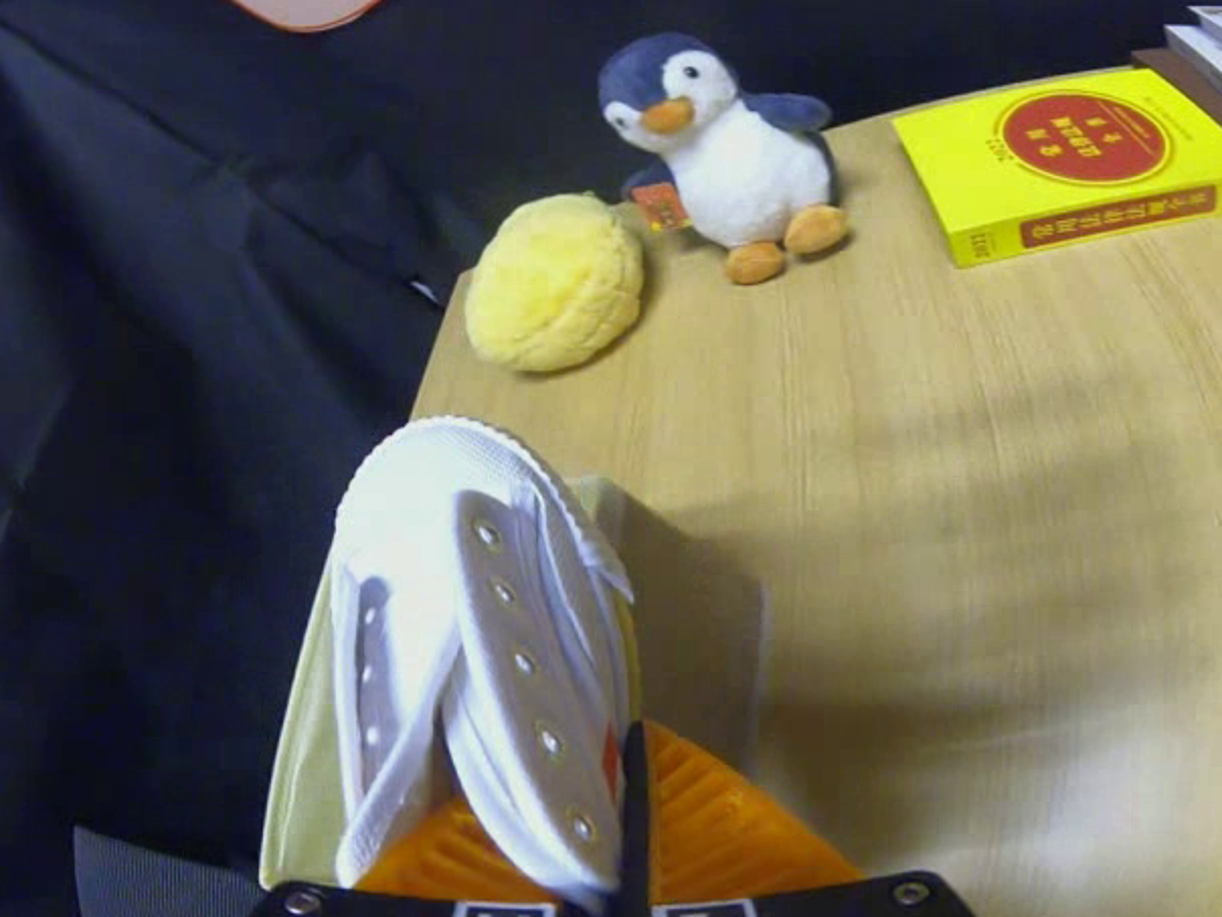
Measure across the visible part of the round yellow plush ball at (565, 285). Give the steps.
Actual span ≈ 14.5 cm
Opposite edges: (466, 285), (646, 285)
Span in pixels = 646 − 466 = 180 px
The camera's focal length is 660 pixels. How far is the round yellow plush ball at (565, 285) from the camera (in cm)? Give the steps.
Depth = focal length × actual span / span in pixels = 660 × 14.5 / 180 = 53.2 cm
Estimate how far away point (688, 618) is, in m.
0.286
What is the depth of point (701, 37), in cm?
53.9
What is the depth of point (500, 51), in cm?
60.5
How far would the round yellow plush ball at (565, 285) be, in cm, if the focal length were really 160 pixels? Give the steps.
Depth = focal length × actual span / span in pixels = 160 × 14.5 / 180 = 12.9 cm
